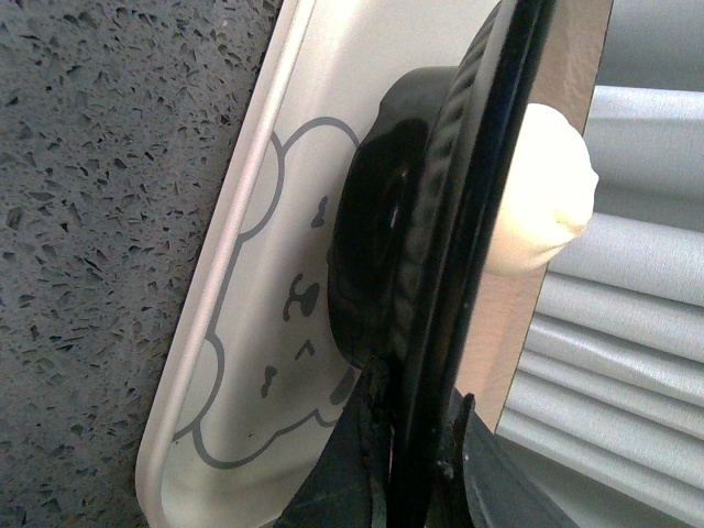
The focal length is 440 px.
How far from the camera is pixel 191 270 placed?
4.22 inches

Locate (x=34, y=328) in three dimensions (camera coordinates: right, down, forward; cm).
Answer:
(-6.0, 1.1, 8.3)

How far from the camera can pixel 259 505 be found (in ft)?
0.489

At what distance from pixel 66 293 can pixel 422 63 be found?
0.431 feet

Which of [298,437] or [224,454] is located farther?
[298,437]

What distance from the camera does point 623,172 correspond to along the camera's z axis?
1.193ft

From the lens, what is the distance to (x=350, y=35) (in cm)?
12.3

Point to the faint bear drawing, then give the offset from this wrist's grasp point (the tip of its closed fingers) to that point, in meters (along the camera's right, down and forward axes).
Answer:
(276, 329), offset (-0.031, -0.004, 0.033)

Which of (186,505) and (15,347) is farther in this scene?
(186,505)

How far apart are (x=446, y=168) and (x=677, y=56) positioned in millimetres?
431

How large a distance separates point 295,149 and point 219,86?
25 mm

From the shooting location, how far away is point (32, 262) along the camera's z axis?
0.079 m

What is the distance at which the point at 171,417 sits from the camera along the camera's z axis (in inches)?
4.02

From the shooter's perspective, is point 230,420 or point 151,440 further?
point 230,420

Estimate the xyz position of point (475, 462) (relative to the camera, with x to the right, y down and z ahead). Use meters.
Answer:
(0.019, 0.029, 0.066)

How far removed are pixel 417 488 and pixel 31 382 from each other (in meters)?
0.076

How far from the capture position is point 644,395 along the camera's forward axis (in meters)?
0.315

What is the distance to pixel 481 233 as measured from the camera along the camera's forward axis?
62 millimetres
